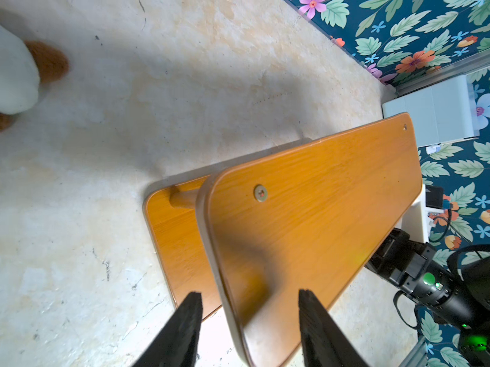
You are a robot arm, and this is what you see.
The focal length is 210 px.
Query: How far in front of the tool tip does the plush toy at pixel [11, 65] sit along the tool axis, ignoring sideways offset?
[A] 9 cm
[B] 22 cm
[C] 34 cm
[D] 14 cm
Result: [A]
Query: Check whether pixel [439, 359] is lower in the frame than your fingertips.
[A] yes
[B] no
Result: [A]
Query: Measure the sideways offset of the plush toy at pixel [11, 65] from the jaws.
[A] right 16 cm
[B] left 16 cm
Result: [B]
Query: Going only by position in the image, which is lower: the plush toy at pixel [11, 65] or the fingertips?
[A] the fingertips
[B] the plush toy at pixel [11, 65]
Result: [A]
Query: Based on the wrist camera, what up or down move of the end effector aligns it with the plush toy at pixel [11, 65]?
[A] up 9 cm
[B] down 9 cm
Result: [A]
